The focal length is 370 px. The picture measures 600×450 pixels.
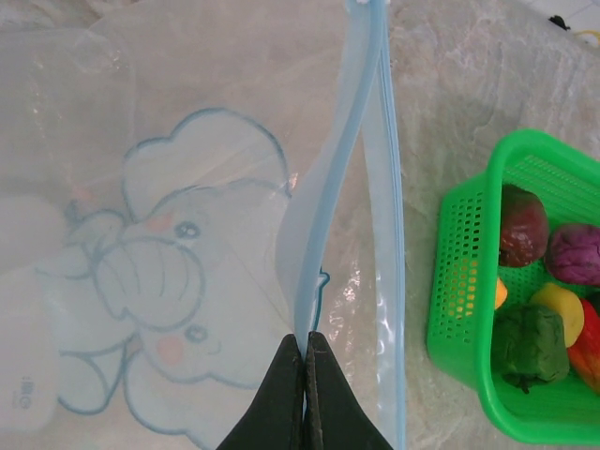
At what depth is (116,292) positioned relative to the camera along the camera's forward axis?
269 millimetres

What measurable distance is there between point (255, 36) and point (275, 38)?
2.0cm

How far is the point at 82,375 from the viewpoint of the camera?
0.257 m

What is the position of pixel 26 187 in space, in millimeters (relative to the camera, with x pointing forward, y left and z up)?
(246, 185, 26)

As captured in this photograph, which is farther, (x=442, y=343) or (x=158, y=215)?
(x=442, y=343)

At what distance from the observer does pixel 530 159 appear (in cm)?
35.4

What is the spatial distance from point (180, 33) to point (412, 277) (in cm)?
31.2

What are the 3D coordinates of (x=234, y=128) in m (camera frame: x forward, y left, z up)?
(0.315, 0.055, 0.084)

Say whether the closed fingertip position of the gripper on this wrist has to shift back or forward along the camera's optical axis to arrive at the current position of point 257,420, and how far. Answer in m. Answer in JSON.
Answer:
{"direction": "back", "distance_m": 0.038}

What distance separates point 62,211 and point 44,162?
3.6cm

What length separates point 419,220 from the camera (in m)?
0.388

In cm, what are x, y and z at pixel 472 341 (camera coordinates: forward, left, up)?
(29.4, -13.9, -9.3)

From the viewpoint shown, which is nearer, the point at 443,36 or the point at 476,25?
the point at 443,36

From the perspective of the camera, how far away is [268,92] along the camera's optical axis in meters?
0.333

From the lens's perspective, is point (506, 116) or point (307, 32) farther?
point (506, 116)

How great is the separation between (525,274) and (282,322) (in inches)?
12.46

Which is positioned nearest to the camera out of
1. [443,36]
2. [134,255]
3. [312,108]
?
[134,255]

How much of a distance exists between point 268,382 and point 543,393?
418 millimetres

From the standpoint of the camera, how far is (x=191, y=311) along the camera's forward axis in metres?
0.289

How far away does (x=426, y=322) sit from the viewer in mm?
375

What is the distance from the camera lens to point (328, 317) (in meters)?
0.329

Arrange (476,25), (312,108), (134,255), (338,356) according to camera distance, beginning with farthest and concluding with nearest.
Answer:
(476,25), (312,108), (338,356), (134,255)

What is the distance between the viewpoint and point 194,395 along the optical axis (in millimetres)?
286

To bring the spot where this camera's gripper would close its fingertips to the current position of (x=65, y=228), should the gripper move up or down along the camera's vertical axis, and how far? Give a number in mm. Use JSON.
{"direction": "up", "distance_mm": 32}

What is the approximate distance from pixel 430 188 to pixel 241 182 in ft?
0.696

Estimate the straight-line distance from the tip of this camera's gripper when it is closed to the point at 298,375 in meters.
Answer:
0.023

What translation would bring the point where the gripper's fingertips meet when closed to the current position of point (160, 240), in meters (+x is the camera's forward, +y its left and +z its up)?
(0.188, 0.108, 0.022)
